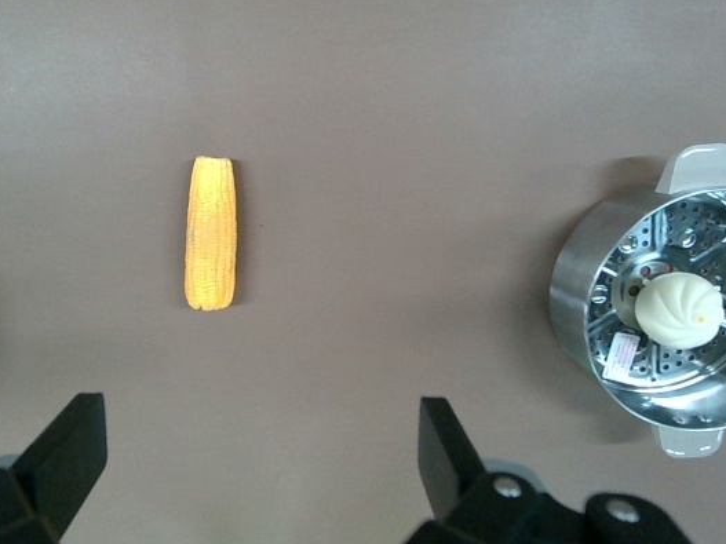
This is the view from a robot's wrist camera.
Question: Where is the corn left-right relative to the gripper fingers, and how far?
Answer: Left by 7.4 cm

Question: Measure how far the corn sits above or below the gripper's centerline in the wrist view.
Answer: Up by 0.7 cm

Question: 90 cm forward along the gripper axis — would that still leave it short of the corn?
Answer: No

